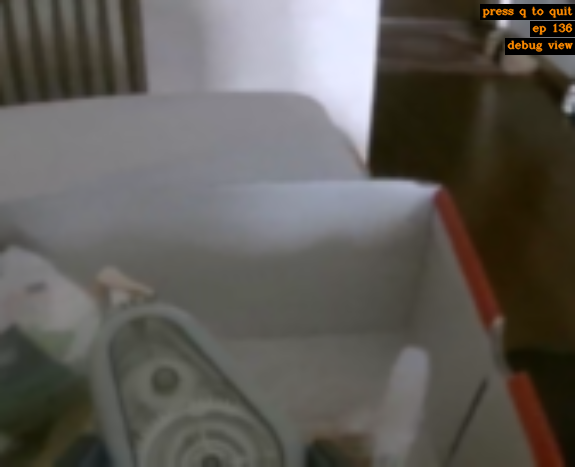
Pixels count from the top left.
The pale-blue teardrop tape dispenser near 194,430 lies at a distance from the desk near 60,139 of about 470 mm.
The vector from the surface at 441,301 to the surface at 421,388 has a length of 79 mm.
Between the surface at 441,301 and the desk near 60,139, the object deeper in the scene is the desk near 60,139.
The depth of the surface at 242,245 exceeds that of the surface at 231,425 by 174 mm.
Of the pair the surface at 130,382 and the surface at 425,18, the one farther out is the surface at 425,18.
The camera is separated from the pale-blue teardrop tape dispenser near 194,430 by 141 mm.
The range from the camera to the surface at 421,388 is 230 mm.
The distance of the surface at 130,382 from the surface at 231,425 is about 29 mm.
